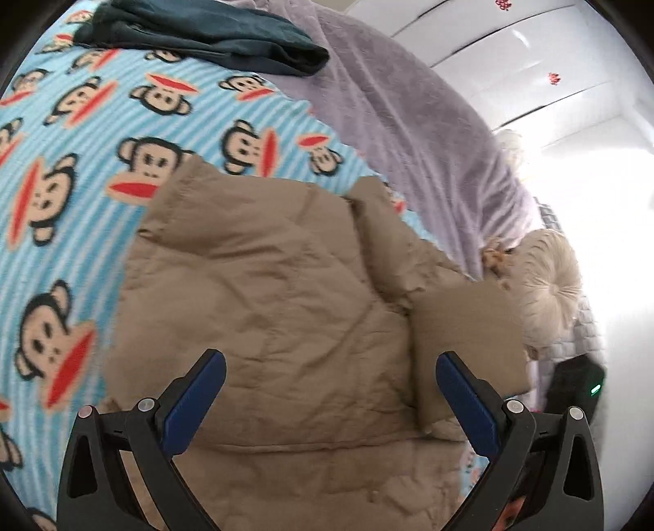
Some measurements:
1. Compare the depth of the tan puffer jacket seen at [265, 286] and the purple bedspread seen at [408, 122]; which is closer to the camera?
the tan puffer jacket
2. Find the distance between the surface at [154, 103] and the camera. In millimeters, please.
~162 mm
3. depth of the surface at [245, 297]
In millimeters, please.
~154 mm
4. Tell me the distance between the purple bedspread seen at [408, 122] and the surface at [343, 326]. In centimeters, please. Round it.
~63 cm
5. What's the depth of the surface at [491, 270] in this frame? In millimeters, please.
~607 mm
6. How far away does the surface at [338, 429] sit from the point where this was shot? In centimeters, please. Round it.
~18 cm
